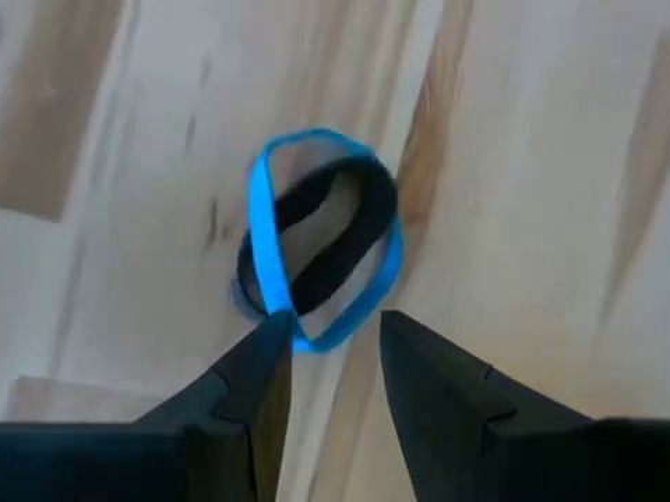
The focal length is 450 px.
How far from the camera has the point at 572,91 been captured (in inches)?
6.63

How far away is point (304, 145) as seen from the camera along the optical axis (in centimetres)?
13.1

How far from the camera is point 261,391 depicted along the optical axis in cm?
6.5

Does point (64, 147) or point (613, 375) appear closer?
point (64, 147)

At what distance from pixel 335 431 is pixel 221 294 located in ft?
0.19

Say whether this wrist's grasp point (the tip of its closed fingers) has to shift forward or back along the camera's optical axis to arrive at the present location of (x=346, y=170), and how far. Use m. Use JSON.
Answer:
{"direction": "forward", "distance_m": 0.023}

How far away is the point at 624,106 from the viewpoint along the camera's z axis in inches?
7.04

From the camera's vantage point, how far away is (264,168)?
4.40 inches

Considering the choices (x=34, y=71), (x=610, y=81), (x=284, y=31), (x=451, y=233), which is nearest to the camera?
(x=34, y=71)

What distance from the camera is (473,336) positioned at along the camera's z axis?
0.16 meters

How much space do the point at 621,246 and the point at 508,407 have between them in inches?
5.95

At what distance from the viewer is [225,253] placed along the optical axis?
4.88 inches

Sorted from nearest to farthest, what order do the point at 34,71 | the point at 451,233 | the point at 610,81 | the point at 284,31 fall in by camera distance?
the point at 34,71 → the point at 284,31 → the point at 451,233 → the point at 610,81

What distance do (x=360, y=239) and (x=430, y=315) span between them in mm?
40

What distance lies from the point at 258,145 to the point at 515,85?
0.09 m

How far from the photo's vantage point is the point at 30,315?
0.348 ft

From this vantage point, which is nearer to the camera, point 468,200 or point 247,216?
point 247,216

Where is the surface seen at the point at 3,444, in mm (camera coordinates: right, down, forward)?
(-26, 15, 32)

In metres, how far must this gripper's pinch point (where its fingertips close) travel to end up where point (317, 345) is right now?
0.02

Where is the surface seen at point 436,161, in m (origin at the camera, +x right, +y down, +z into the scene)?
(0.032, -0.029, 0.148)

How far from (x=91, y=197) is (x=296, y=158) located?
2.20 inches

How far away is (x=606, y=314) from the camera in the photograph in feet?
0.60

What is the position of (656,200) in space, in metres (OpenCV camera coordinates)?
(0.128, -0.020, 0.190)

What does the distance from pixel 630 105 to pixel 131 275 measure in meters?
0.19

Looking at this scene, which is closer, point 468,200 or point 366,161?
point 366,161

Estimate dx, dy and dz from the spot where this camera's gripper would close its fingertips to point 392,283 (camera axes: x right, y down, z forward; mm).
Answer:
(16, -10, 33)

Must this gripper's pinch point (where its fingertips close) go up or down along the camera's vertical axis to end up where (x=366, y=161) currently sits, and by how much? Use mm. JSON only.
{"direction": "up", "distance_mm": 46}
